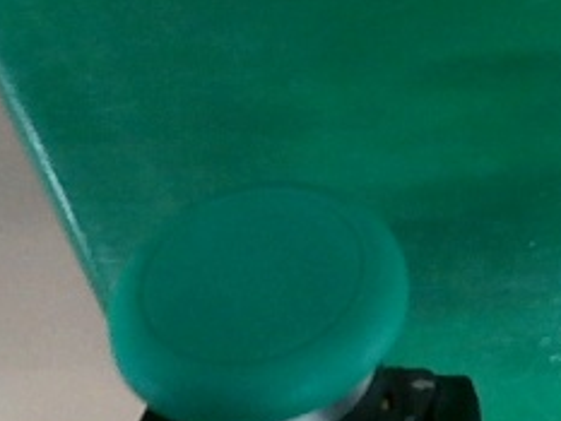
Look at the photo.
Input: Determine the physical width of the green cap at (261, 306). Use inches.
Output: About 1.6 inches
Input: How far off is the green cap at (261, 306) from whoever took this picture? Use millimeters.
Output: About 122 millimeters
